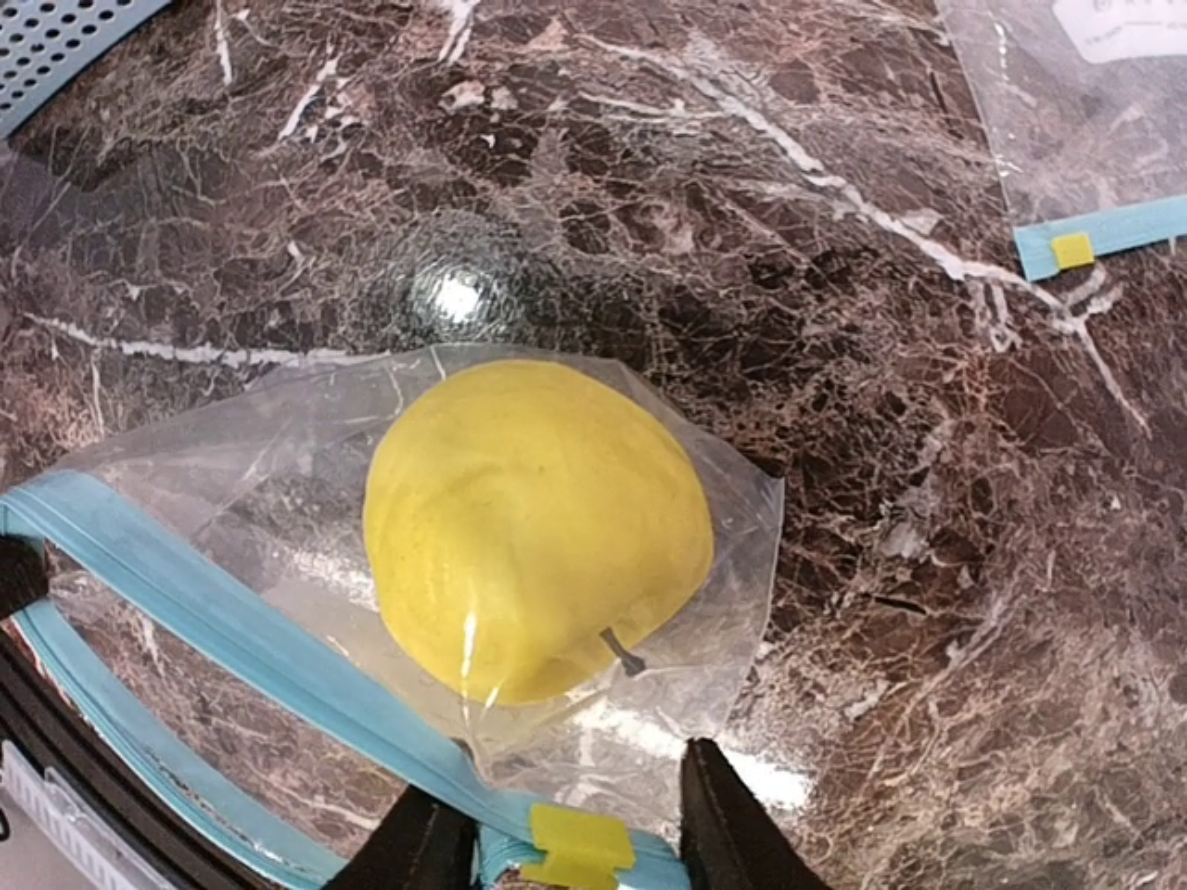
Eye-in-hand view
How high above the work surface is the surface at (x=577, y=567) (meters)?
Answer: 0.075 meters
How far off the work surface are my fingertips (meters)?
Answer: 0.090 meters
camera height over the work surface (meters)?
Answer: 0.182 meters
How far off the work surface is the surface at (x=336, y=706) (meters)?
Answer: 0.112 meters
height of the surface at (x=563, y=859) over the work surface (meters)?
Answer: 0.110 meters
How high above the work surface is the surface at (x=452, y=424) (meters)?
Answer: 0.067 meters
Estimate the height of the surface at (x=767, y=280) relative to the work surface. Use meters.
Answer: 0.000 meters
